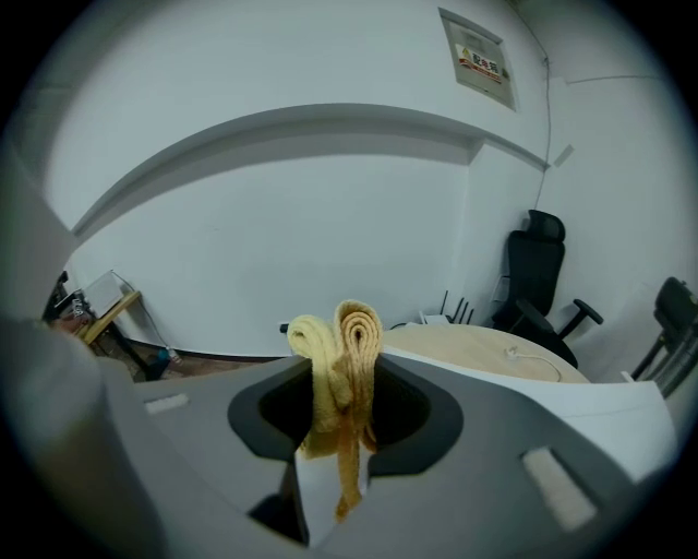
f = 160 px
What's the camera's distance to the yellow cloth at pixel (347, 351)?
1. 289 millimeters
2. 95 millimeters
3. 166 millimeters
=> 2
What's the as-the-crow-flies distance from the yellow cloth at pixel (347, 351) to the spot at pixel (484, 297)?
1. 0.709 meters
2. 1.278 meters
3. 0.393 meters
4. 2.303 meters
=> 2
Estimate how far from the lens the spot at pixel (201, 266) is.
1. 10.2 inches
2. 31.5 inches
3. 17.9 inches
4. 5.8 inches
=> 2
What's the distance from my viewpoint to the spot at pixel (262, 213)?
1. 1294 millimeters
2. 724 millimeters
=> 2
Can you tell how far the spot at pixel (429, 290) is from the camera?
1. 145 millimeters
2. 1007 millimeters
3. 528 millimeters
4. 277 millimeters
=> 2
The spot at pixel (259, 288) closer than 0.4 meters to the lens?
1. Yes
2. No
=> 2
